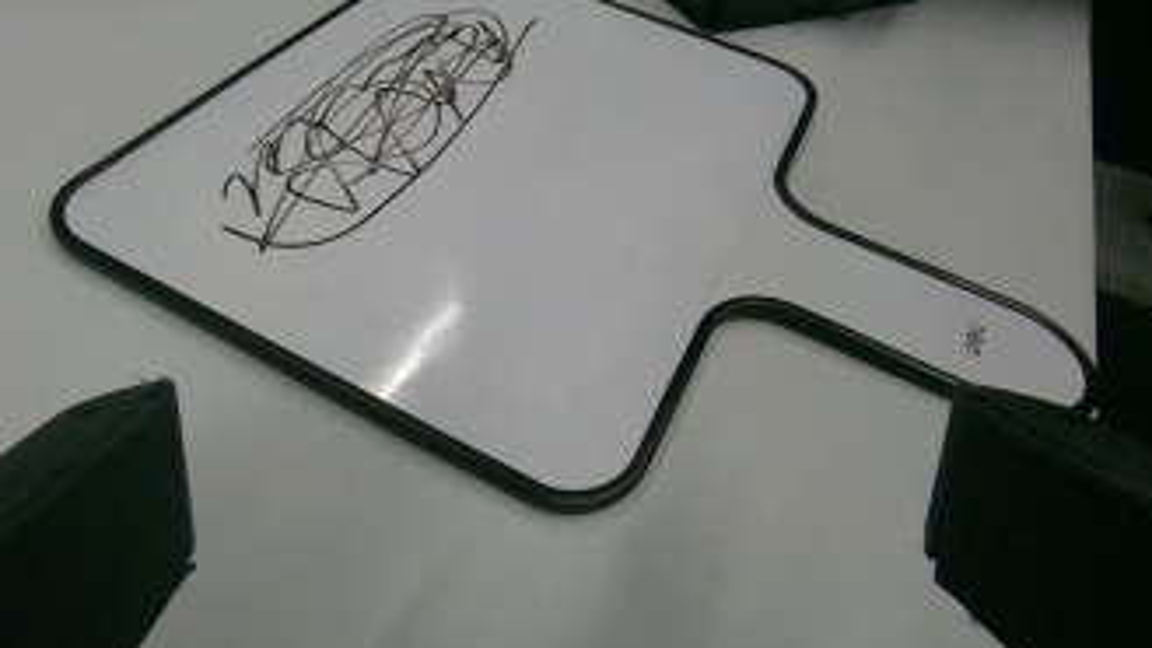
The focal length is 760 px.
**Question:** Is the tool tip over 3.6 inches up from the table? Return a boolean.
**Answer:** False

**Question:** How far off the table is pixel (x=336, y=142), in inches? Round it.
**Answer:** Its height is 0 inches.

